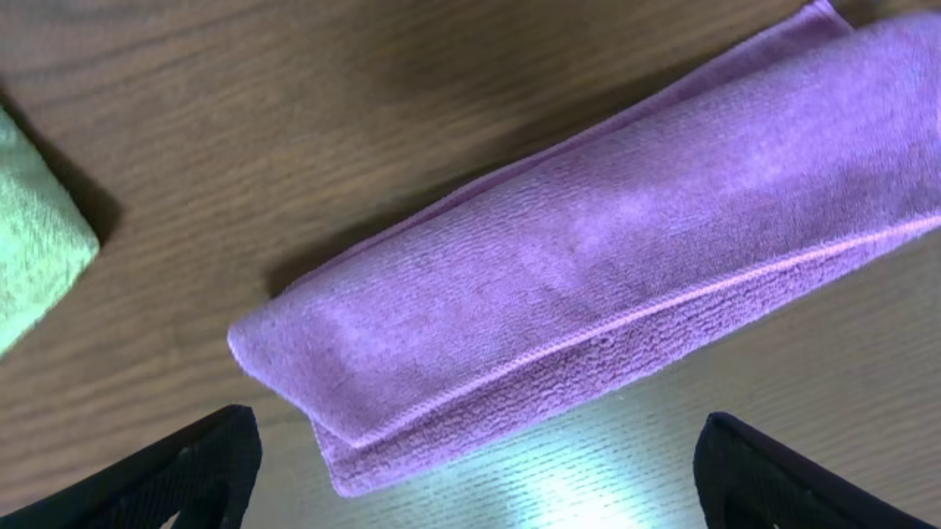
[INFO] claw tip to the purple cloth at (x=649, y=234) distance (mm): 133
